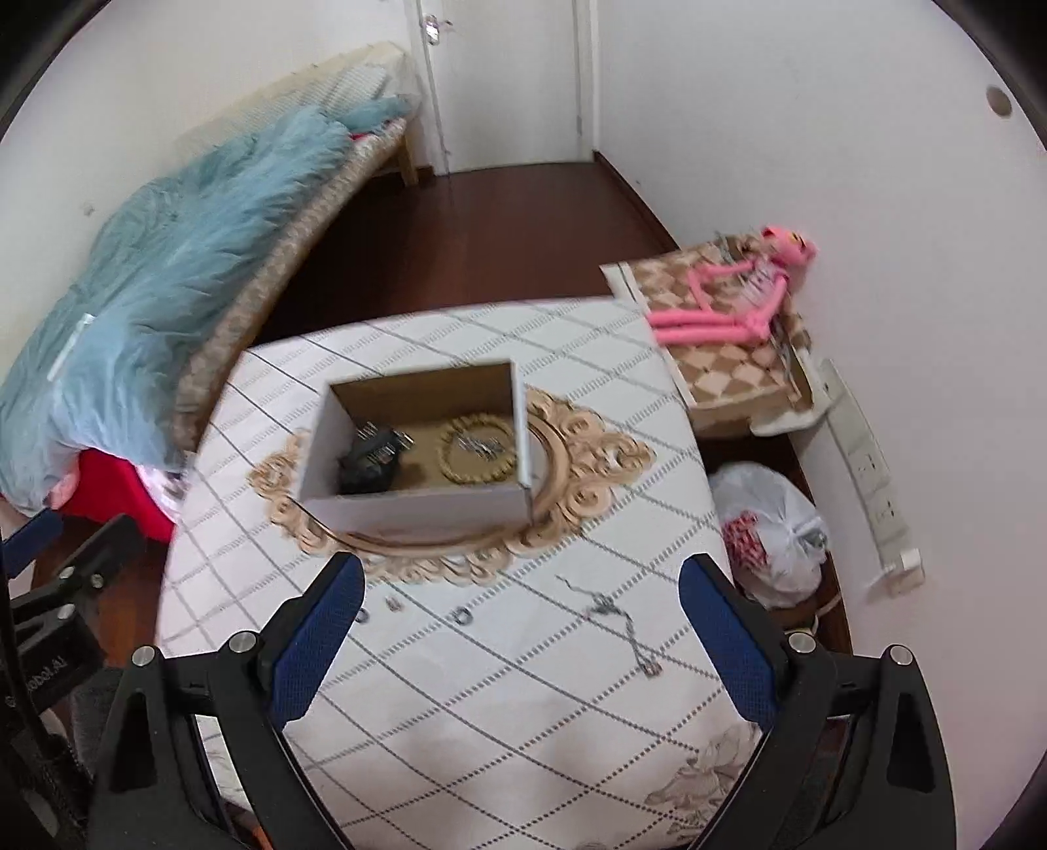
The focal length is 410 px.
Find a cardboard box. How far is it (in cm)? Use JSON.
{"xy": [423, 506], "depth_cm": 28.4}
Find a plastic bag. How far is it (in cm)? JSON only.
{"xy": [776, 535], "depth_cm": 55.3}
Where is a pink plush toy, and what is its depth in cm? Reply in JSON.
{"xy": [786, 249], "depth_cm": 57.0}
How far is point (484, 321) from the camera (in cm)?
47.1
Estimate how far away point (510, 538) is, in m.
0.322
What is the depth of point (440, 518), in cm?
30.4
